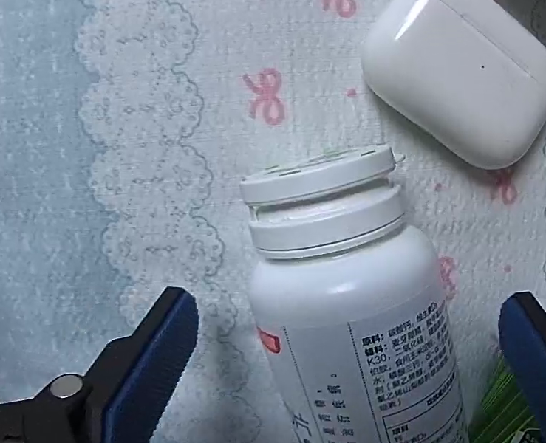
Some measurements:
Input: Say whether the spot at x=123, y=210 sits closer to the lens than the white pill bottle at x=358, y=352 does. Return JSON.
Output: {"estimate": false}
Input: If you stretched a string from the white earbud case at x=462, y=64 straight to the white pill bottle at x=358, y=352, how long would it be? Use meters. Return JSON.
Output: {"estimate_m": 0.077}
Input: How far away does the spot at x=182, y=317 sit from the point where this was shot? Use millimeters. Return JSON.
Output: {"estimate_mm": 110}
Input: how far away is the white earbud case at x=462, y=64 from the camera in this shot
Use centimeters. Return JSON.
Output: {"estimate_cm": 10.7}
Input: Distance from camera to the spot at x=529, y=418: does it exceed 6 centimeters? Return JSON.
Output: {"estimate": true}
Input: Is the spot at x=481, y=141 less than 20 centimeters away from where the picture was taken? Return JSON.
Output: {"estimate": true}
